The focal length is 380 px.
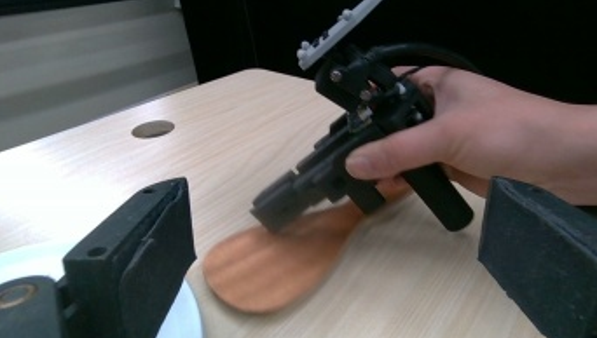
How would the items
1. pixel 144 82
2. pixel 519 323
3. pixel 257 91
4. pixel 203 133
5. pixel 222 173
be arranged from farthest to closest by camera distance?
pixel 144 82, pixel 257 91, pixel 203 133, pixel 222 173, pixel 519 323

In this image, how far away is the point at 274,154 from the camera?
1.298 feet

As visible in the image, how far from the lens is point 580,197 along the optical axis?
198 mm

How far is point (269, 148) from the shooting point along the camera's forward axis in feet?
1.332

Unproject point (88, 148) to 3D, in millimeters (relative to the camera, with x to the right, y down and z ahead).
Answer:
(-230, -22, 415)

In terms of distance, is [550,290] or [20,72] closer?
[550,290]

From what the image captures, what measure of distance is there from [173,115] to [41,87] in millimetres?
1113

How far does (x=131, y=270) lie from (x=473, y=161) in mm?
177

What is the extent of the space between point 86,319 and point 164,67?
70.31 inches

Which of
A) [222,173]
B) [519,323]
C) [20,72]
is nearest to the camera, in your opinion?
[519,323]

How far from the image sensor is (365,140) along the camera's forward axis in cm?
22.4

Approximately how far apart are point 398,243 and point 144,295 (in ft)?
0.759

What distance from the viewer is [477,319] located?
0.219 metres

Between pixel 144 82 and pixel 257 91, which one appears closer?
pixel 257 91

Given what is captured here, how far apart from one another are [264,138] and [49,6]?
2.712 feet

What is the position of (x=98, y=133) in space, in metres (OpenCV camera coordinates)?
(-0.236, -0.042, 0.447)

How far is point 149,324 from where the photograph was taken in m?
0.074

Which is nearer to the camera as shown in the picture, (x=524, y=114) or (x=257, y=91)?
(x=524, y=114)

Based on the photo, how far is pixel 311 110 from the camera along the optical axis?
491mm

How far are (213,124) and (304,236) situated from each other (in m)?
0.235

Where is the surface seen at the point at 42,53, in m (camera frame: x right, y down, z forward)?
(-0.864, -0.392, 1.281)

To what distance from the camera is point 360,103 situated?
226 millimetres

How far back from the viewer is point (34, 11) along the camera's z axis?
89.7cm
